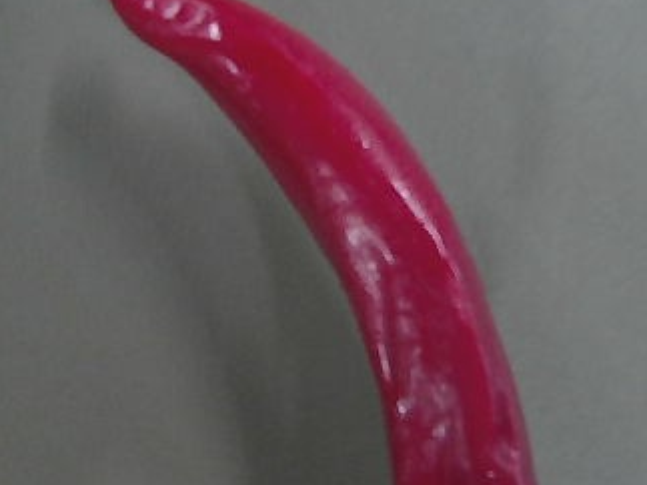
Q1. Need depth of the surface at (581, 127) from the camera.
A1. Around 0.183 metres

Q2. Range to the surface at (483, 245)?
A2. Around 0.181 metres

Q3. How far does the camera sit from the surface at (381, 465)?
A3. Around 0.178 metres

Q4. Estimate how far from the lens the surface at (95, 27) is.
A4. Around 0.179 metres

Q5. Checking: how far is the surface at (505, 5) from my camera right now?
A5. Around 0.183 metres

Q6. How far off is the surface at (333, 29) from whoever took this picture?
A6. Around 0.181 metres

